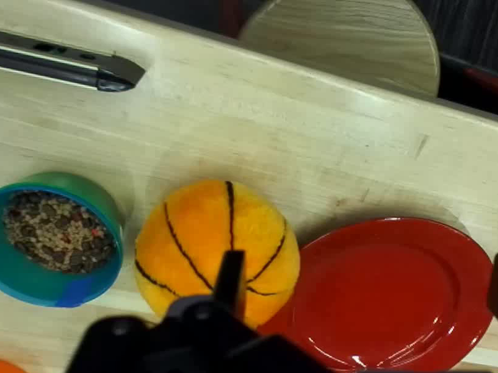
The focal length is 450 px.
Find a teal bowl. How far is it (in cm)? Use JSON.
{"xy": [44, 287], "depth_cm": 39.6}
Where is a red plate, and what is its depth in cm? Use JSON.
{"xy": [386, 309], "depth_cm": 49.9}
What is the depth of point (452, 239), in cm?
43.7
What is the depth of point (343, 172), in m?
0.410
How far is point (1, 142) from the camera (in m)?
0.371
